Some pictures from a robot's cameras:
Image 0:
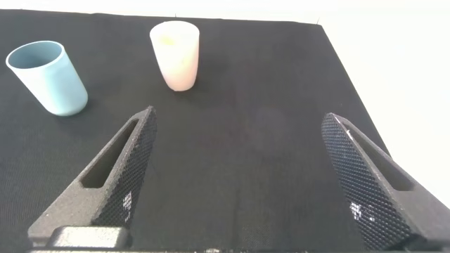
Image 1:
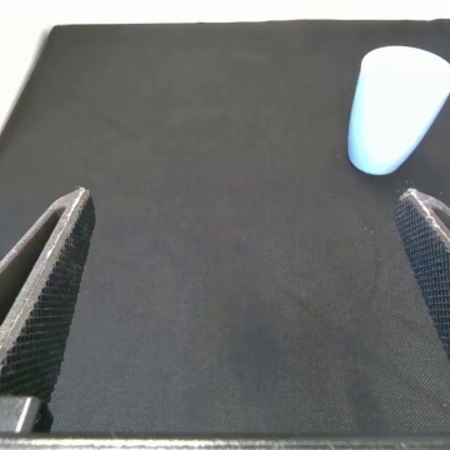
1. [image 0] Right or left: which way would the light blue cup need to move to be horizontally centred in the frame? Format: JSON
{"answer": "right"}
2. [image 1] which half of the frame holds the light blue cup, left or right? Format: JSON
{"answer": "right"}
